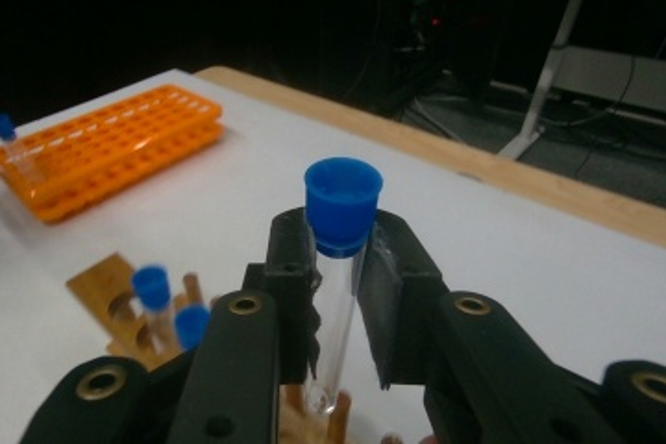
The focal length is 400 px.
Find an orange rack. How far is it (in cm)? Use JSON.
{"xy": [98, 152], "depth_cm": 43.2}
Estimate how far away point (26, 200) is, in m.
0.380
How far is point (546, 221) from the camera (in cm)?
38.7
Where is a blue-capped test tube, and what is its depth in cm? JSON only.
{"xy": [343, 182], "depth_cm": 8.3}
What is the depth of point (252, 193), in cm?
44.0
